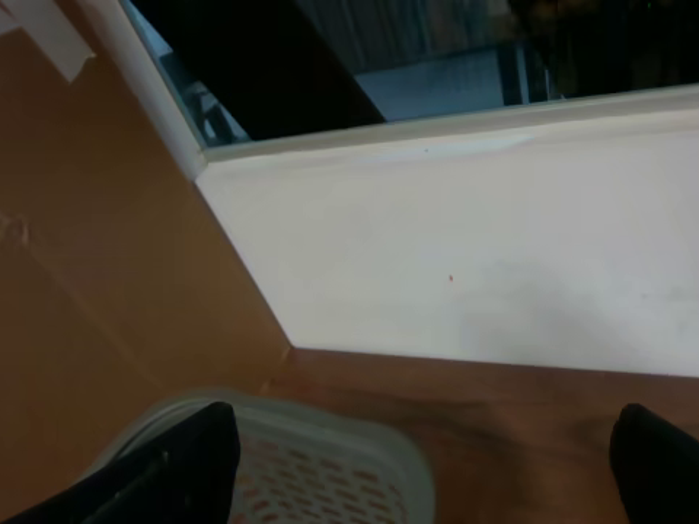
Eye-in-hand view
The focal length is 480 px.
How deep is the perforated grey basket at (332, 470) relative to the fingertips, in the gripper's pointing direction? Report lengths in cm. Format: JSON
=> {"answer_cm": 20.5}
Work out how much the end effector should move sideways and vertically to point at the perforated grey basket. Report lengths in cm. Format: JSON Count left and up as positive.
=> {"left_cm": 7.4, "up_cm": -25.6}
